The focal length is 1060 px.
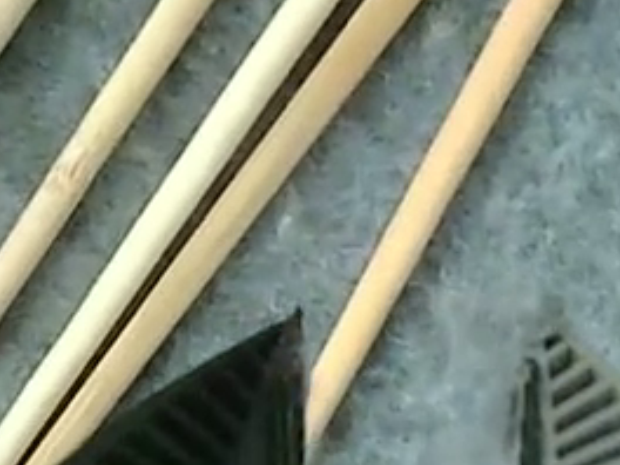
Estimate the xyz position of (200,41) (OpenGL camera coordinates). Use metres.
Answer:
(-0.015, 0.026, -0.143)

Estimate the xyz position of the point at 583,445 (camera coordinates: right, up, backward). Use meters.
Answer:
(0.027, -0.021, -0.106)

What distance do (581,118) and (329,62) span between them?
3.4 cm

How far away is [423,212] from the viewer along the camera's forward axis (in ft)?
0.479

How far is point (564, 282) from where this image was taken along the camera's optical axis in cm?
14.8

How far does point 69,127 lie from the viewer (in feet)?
0.497

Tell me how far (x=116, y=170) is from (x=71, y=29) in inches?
0.82

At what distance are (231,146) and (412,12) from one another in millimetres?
31

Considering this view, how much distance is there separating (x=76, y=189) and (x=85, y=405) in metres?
0.036

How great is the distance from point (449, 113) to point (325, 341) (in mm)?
40

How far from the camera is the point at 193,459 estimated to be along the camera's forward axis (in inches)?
4.24

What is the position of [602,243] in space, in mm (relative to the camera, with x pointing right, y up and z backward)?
(40, -1, -144)

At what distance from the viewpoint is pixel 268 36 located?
0.139m

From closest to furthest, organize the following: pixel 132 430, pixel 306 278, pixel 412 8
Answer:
pixel 132 430
pixel 412 8
pixel 306 278

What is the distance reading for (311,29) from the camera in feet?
0.453

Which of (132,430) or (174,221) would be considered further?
(174,221)

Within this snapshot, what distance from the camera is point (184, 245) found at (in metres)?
0.154

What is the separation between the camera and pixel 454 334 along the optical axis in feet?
0.506

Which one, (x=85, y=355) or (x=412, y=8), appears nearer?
(x=412, y=8)

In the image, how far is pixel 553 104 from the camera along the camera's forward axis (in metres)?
0.138

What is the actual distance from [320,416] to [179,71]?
56 millimetres

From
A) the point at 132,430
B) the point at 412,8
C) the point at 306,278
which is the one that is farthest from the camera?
the point at 306,278
